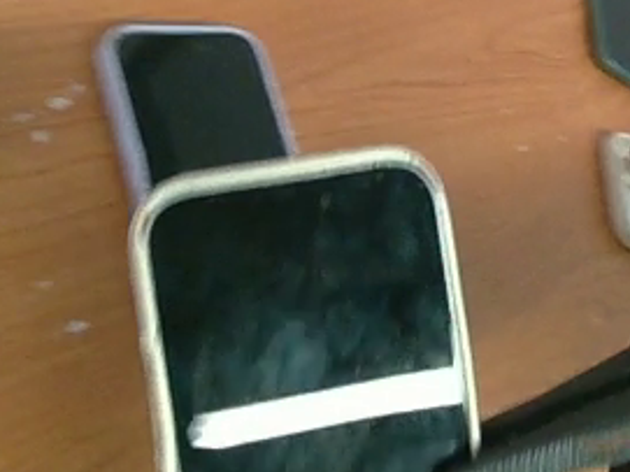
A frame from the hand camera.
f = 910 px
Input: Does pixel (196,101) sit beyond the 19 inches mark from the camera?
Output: no
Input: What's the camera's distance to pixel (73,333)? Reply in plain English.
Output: Pixel (73,333) has a depth from the camera of 13 inches.
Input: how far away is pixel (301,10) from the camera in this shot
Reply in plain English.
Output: From the viewpoint of this photo, pixel (301,10) is 17 inches away.
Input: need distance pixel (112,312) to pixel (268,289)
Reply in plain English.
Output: The direct distance between pixel (112,312) and pixel (268,289) works out to 5 inches.
